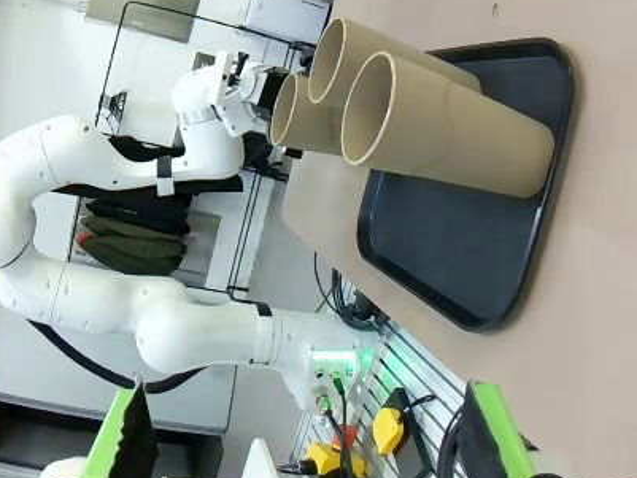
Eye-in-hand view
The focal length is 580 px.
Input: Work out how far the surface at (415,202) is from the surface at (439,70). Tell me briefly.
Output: 160 mm or so.
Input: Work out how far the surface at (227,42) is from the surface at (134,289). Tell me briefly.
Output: 3559 mm or so.
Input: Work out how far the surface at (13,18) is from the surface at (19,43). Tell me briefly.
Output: 220 mm or so.
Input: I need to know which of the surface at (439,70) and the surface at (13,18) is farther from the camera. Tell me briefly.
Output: It would be the surface at (13,18).
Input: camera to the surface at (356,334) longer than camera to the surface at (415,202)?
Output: Yes
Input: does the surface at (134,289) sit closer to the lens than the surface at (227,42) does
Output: Yes
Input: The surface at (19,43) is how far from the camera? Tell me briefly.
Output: I'd say 3789 mm.
